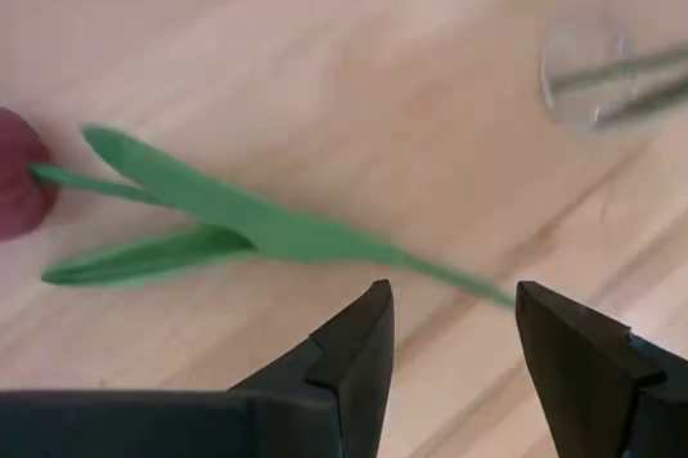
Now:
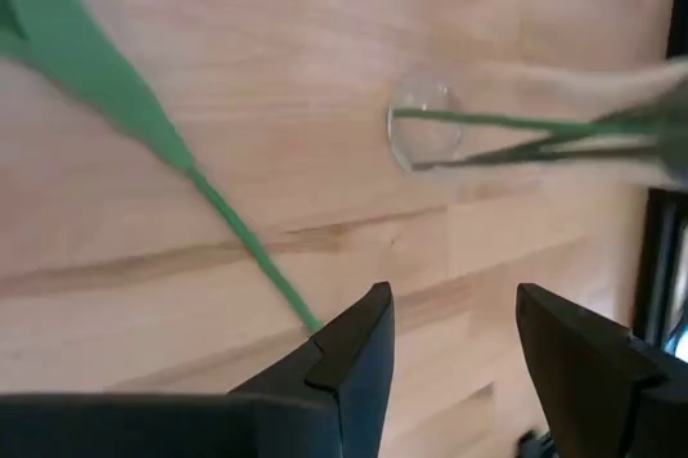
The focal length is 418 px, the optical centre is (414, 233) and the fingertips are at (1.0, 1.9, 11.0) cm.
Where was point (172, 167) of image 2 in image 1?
[393, 264]
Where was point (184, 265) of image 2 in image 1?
[435, 330]
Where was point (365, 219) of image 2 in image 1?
[567, 206]
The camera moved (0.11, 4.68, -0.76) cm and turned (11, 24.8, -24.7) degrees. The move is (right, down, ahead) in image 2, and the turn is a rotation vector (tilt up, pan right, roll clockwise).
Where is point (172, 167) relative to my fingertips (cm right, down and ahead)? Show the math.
In image 1: (393, 264)
Lens distortion: small
With the camera's turn undone = (393, 264) rotated by (-11, -24.8, 24.7) degrees = (163, 298)
Shift in y = 298 - 167 = 131 px
Pixels from centre = 298 - 233 = 65 px
Depth = (focal length * move down - pixels from centre * move ahead) / shift = (418 * 4.68 - 65 * (-0.76)) / 131 = (1956.24 - (-49.4)) / 131 = 2005.64 / 131 = 15.3 cm
Right of the camera = (x - centre x) * depth / focal length = (172 - 414) * 15.3 / 418 = -8.9 cm
Down from the camera = (y - centre y) * depth / focal length = (167 - 233) * 15.3 / 418 = -2.4 cm
Offset = (right, down, depth) - fingertips = (-8.9, -2.4, 15.3) - (1.0, 1.9, 11.0) = (-9.9, -4.3, 4.3) cm
Between the fingers? no
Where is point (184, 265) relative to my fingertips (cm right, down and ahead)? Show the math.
In image 1: (435, 330)
Lens distortion: small
With the camera's turn undone = (435, 330) rotated by (-11, -24.8, 24.7) degrees = (174, 390)
Shift in y = 390 - 265 = 125 px
Pixels from centre = 390 - 233 = 157 px
Depth = (focal length * move down - pixels from centre * move ahead) / shift = (418 * 4.68 - 157 * (-0.76)) / 125 = (1956.24 - (-119.32)) / 125 = 2075.56 / 125 = 16.6 cm
Right of the camera = (x - centre x) * depth / focal length = (184 - 414) * 16.6 / 418 = -9.1 cm
Down from the camera = (y - centre y) * depth / focal length = (265 - 233) * 16.6 / 418 = 1.3 cm
Offset = (right, down, depth) - fingertips = (-9.1, 1.3, 16.6) - (1.0, 1.9, 11.0) = (-10.1, -0.6, 5.6) cm
Between the fingers? no
